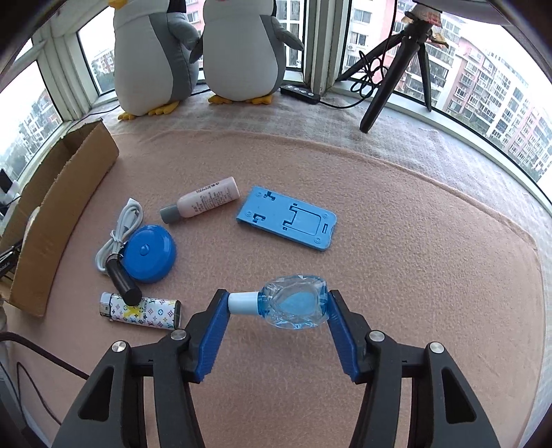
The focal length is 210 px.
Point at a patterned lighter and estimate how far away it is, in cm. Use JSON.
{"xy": [141, 311], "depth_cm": 13.0}
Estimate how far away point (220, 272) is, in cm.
15.6
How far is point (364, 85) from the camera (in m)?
0.237
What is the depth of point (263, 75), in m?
0.232
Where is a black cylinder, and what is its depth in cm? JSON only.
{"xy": [122, 281], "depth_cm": 12.8}
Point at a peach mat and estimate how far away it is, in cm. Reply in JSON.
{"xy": [414, 258], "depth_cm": 15.9}
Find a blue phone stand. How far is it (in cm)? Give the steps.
Location: (286, 218)
Edges: (244, 202), (332, 233)
Apparent size = sqrt((332 - 244)^2 + (233 - 202)^2) = 93 px
Actual size: about 7.6 cm
Depth = focal length * actual size / apparent size = 210 * 7.6 / 93 = 17.2 cm
